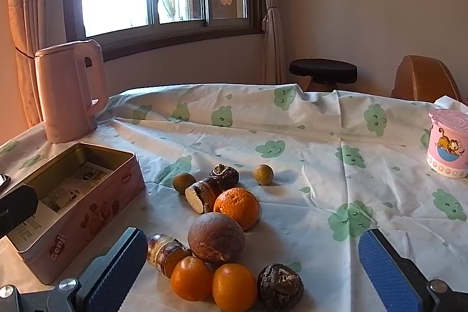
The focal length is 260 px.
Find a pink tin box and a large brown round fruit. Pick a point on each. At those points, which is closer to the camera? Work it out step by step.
Pink tin box: at (82, 187), depth ≈ 31.6 cm
Large brown round fruit: at (216, 238), depth ≈ 19.3 cm
Depths: 19.3 < 31.6
Answer: large brown round fruit
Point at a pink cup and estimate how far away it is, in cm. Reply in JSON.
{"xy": [456, 137], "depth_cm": 28.0}
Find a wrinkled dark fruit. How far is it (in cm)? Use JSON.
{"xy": [280, 285], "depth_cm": 17.1}
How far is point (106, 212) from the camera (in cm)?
25.6
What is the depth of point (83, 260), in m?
0.206
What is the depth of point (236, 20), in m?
2.037
